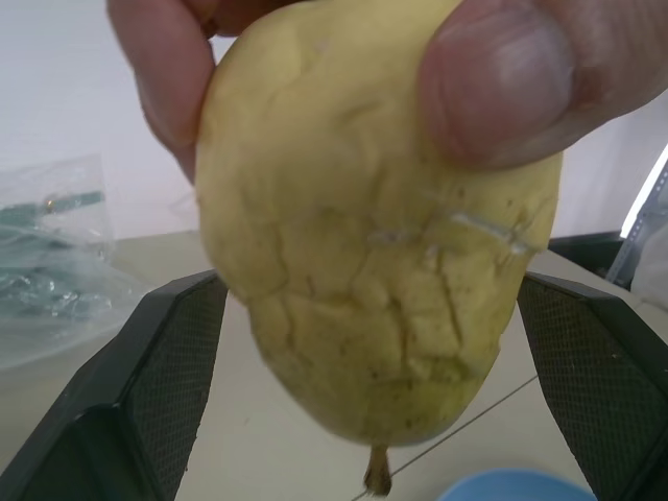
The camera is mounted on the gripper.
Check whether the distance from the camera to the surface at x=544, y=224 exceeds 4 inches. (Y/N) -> N
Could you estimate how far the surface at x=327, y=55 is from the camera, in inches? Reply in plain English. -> Measured from the camera, the surface at x=327, y=55 is 2.4 inches away.
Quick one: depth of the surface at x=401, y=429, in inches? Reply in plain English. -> The surface at x=401, y=429 lies at roughly 2.7 inches from the camera.
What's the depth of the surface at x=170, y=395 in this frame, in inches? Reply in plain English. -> The photo places the surface at x=170, y=395 at a depth of 2.7 inches.
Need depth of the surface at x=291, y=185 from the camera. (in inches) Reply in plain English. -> The surface at x=291, y=185 lies at roughly 2.4 inches from the camera.
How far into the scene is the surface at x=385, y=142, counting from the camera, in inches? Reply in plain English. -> The surface at x=385, y=142 lies at roughly 2.4 inches from the camera.
